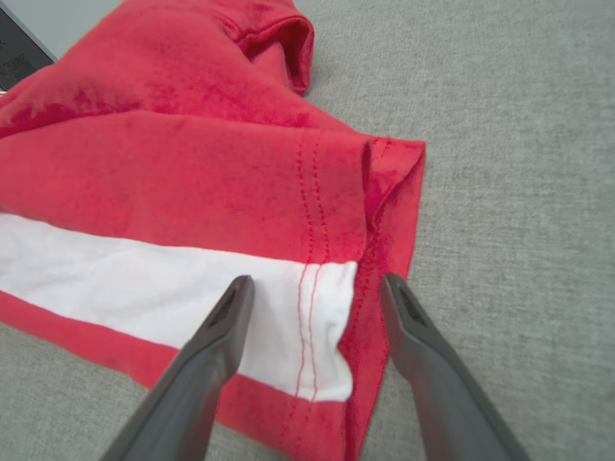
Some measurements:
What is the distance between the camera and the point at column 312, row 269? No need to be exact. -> 4 inches
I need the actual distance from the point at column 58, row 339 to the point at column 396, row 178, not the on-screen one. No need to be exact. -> 6 inches
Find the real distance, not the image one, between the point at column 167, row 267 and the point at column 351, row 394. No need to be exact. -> 3 inches
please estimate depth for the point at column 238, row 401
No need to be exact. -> 4 inches
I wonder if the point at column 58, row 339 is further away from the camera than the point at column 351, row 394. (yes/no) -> yes
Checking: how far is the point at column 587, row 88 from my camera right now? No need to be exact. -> 4 inches
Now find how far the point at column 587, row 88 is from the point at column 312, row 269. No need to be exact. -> 5 inches
